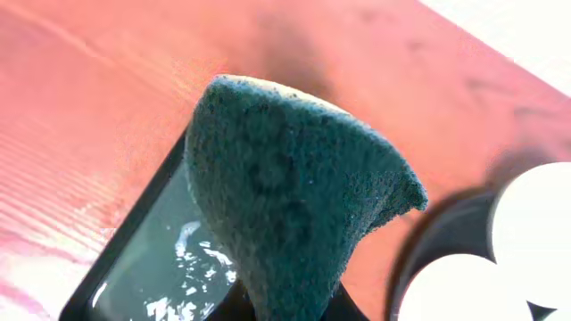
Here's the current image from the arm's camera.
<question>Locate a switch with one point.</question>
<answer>Not in this picture.</answer>
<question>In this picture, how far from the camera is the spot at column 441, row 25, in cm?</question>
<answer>46.0 centimetres.</answer>
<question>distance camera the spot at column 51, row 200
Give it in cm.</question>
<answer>27.9 centimetres.</answer>
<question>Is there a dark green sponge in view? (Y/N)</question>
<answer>Y.</answer>
